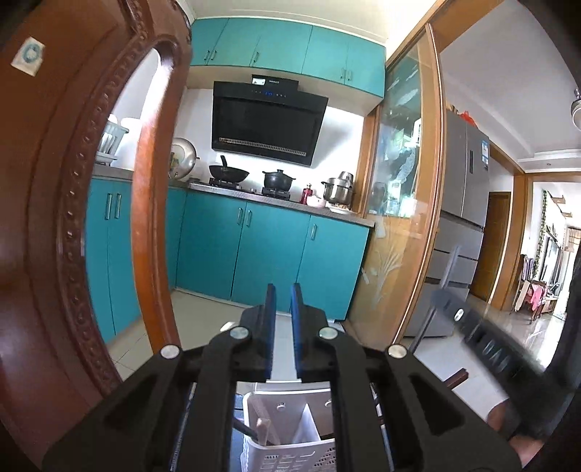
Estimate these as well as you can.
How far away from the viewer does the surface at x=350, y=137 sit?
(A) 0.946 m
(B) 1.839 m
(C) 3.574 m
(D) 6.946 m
(B)
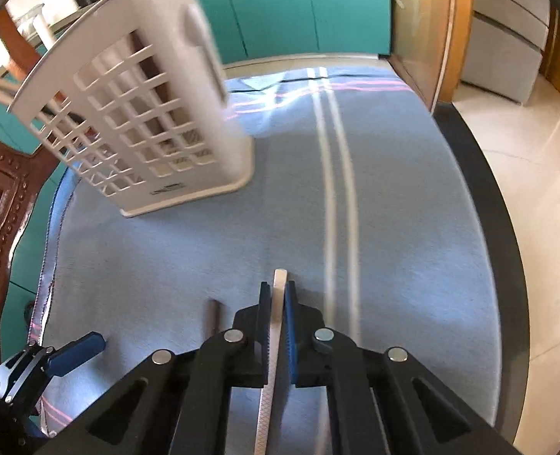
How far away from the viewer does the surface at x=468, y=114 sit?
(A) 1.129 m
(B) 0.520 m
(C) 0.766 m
(C)
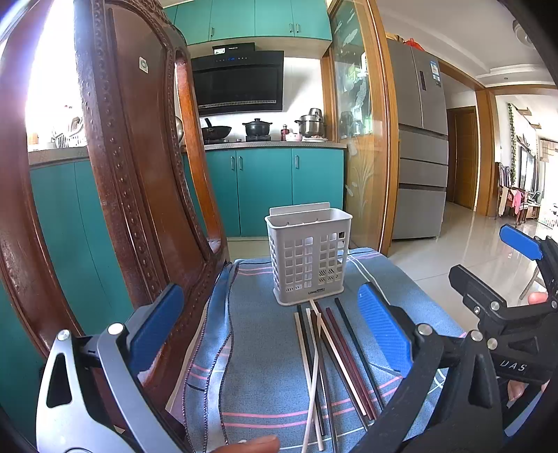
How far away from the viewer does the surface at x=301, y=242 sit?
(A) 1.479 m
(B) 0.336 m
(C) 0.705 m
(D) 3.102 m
(B)
